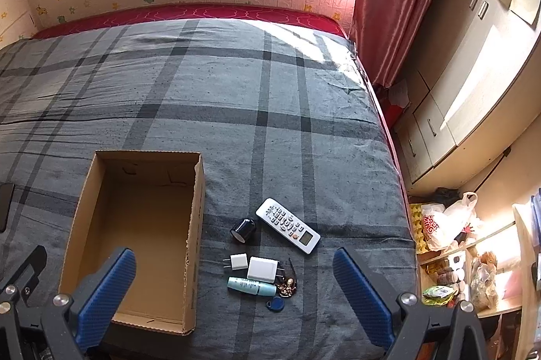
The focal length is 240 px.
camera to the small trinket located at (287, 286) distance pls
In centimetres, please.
approximately 41.0 centimetres
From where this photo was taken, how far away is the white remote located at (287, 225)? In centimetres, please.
approximately 45.6 centimetres
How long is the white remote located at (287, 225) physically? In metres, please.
approximately 0.137 metres
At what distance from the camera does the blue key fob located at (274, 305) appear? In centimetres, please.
approximately 39.0 centimetres
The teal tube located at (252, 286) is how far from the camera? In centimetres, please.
approximately 39.3 centimetres
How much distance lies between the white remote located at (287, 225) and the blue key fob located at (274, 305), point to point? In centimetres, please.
approximately 15.7 centimetres
